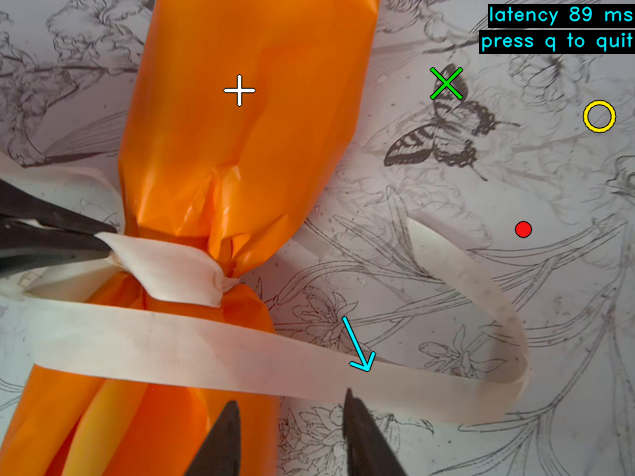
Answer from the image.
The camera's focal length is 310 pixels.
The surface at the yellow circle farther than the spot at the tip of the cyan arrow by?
Just about 3.7 centimetres.

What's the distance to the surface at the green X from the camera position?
The camera is 24.1 centimetres from the surface at the green X.

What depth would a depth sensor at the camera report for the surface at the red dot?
About 21.0 centimetres from the camera.

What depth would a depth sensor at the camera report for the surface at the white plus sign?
It's roughly 14.6 centimetres from the lens.

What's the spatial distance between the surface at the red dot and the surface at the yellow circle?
9.4 centimetres

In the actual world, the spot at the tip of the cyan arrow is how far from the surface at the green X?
That's roughly 19.8 centimetres.

